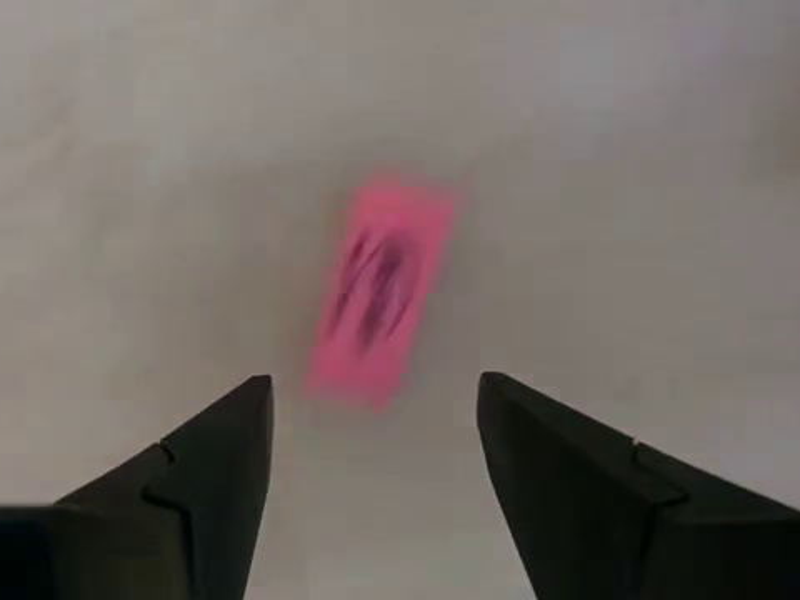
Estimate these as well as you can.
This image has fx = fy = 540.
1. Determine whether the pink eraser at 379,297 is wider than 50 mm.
Nope.
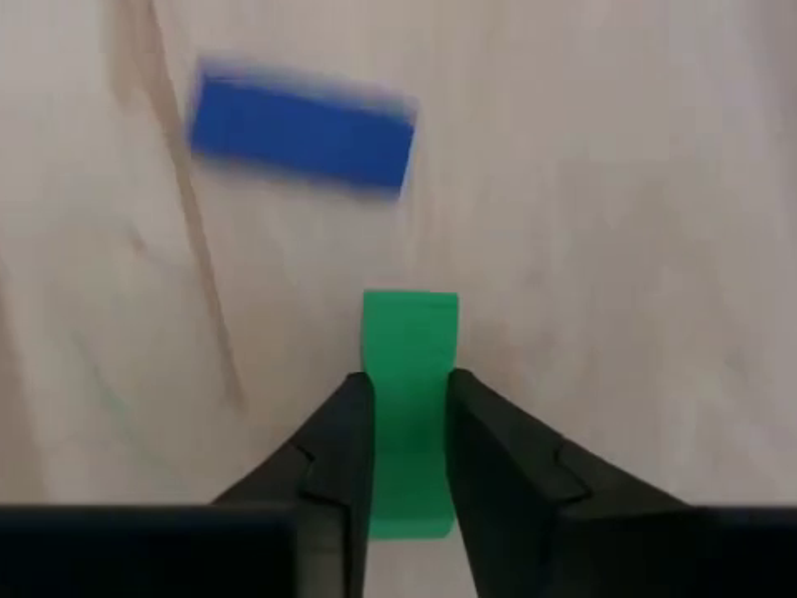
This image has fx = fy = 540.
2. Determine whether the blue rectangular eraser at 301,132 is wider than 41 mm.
Nope.
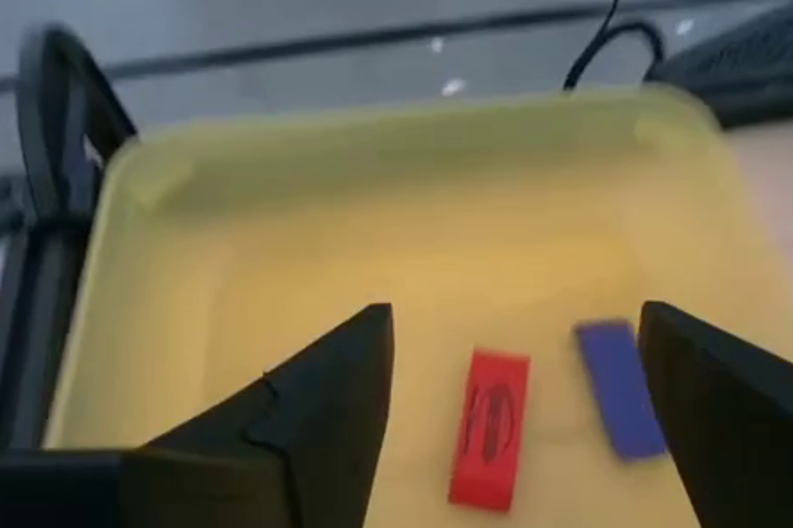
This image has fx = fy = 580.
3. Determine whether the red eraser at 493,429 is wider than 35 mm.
Nope.
